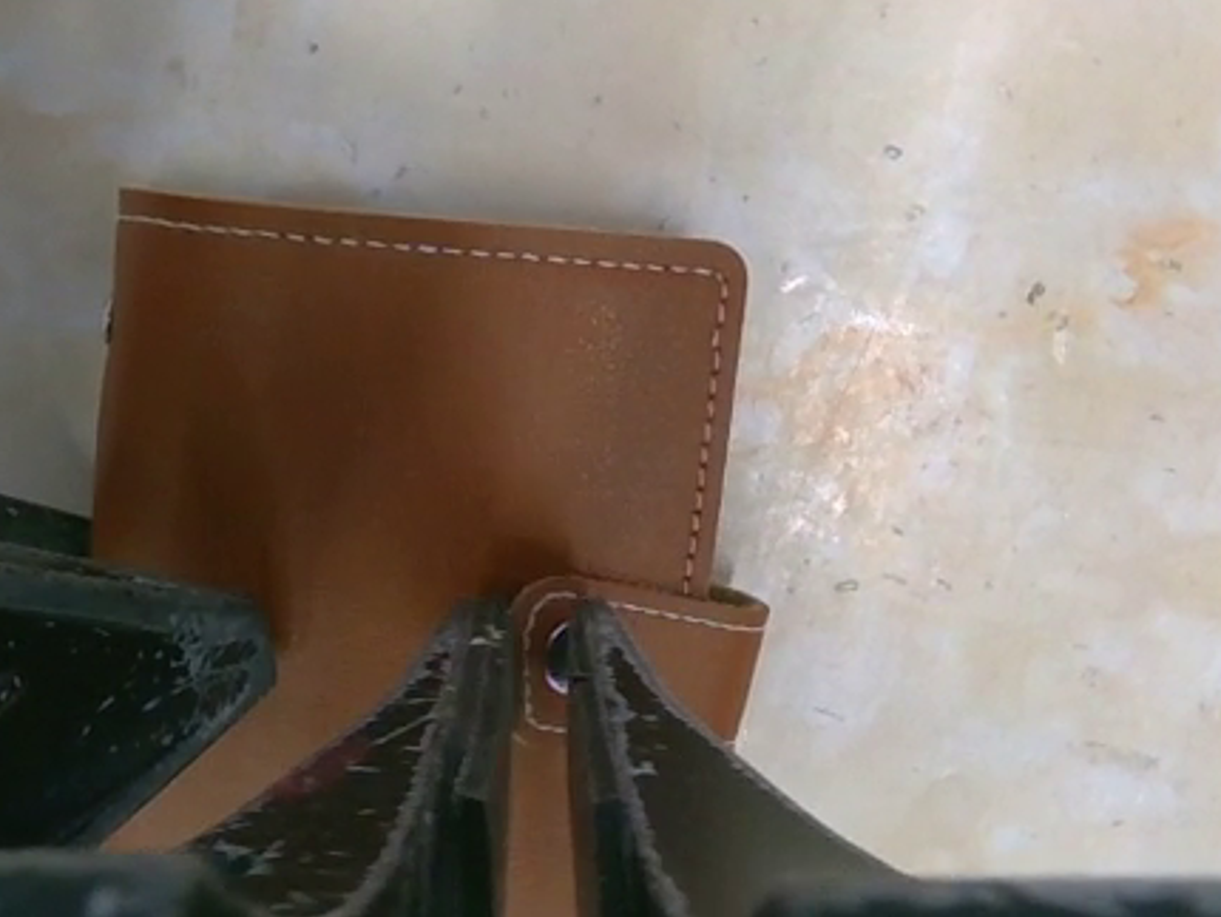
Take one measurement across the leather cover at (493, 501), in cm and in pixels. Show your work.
Actual span ≈ 7.7 cm
Edge pixels: (96, 521), (720, 491)
Span in the image = √((720 - 96)² + (521 - 491)²) = 625 px
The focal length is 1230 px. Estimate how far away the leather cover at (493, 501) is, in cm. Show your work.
Depth = focal length × actual span / span in the image = 1230 × 7.7 / 625 = 15.2 cm
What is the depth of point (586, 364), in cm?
14.8
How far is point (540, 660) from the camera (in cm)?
14.8
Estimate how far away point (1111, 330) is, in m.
0.17
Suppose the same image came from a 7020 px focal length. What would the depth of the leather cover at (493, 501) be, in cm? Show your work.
Depth = focal length × actual span / span in the image = 7020 × 7.7 / 625 = 86.5 cm
